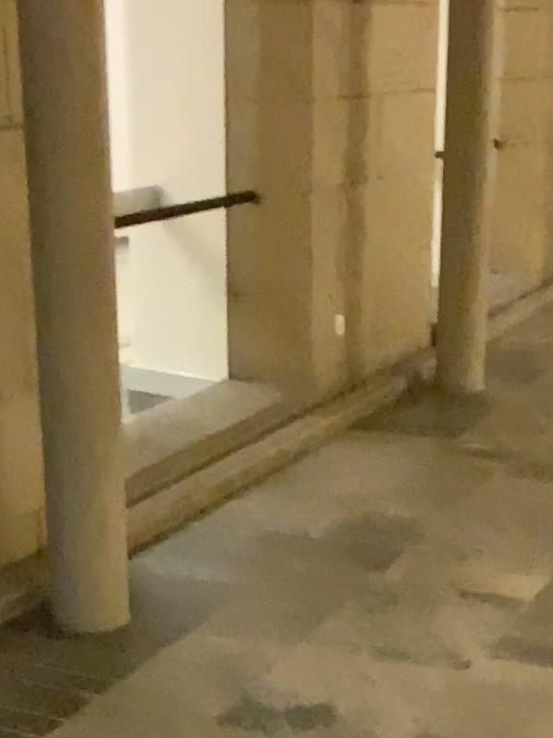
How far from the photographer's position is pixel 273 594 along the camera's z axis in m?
4.20

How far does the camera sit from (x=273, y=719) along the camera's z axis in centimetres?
340

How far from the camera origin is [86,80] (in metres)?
3.70

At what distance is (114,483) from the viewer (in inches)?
153

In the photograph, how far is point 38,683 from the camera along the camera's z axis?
3593 millimetres

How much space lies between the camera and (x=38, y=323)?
398cm
